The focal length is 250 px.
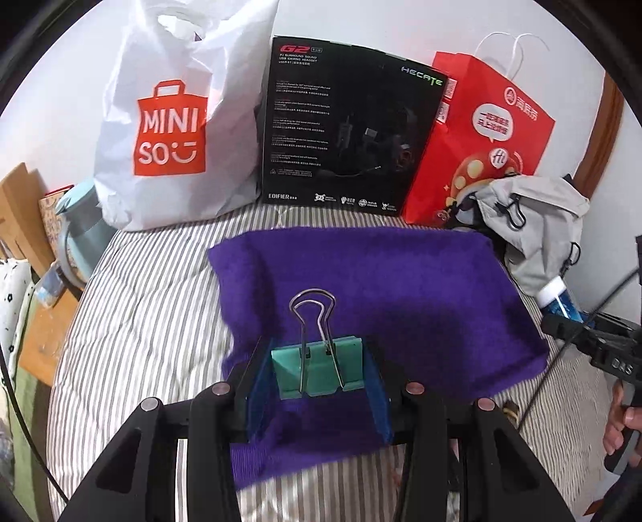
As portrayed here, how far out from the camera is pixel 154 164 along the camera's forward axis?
0.675ft

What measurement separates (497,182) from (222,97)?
34.6 centimetres

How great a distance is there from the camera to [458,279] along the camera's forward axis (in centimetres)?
28.7

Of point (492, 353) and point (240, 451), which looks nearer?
point (240, 451)

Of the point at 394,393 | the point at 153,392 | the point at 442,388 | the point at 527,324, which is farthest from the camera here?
the point at 527,324

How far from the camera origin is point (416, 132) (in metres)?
0.257

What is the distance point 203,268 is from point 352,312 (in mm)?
172

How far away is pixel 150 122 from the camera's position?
0.570 feet

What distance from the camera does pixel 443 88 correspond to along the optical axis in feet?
0.666

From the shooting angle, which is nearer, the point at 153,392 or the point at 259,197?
the point at 153,392

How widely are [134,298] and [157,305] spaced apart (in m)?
0.036

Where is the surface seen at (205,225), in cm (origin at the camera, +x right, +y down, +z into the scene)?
(-15.3, -7.2, 30.7)

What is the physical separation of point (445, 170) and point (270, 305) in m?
0.284

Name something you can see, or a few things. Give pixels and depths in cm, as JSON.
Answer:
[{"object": "purple towel", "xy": [381, 277], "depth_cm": 27.2}, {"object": "striped bed", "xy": [152, 313], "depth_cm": 21.5}, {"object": "green binder clip", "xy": [319, 372], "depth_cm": 10.6}]

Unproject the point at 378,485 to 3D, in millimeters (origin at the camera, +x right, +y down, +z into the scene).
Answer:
(49, 165, 139)

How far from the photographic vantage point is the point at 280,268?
0.838 feet

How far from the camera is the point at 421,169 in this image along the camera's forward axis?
297mm

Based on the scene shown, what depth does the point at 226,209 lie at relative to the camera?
1.003 ft
